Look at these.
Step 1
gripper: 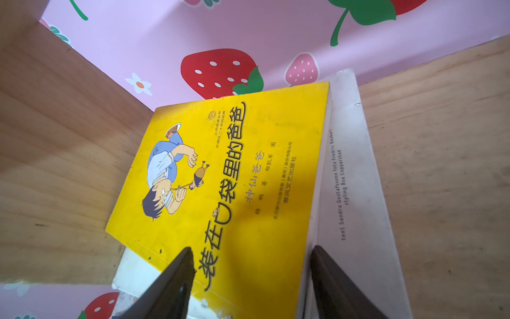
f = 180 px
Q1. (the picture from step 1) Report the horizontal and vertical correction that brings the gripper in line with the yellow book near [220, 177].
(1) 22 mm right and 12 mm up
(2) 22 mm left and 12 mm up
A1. (2) 22 mm left and 12 mm up

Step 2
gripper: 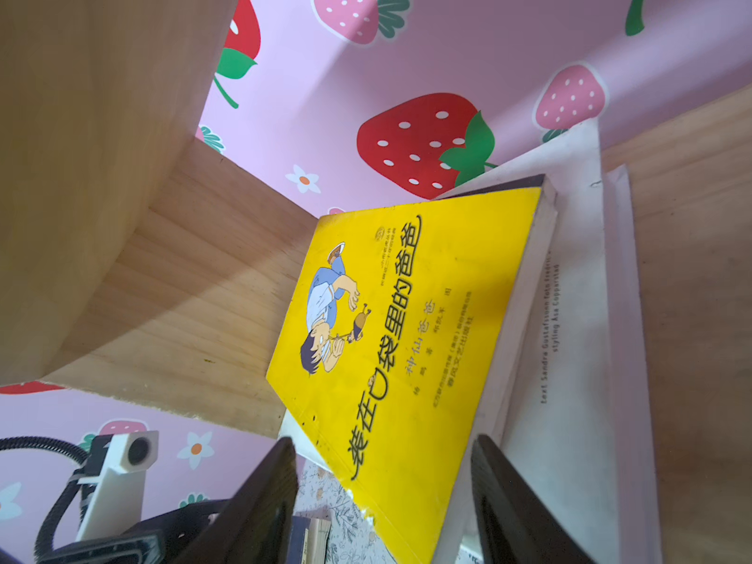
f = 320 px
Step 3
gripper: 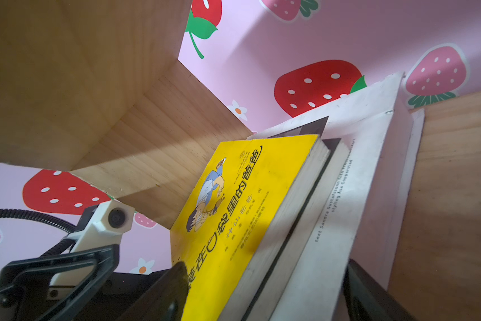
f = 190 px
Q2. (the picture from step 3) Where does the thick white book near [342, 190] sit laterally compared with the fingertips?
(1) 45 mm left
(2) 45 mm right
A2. (2) 45 mm right

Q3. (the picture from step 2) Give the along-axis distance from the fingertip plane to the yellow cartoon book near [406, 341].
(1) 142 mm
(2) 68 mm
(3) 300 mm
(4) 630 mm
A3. (2) 68 mm

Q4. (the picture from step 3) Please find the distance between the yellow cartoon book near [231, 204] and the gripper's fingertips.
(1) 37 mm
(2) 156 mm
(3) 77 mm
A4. (3) 77 mm

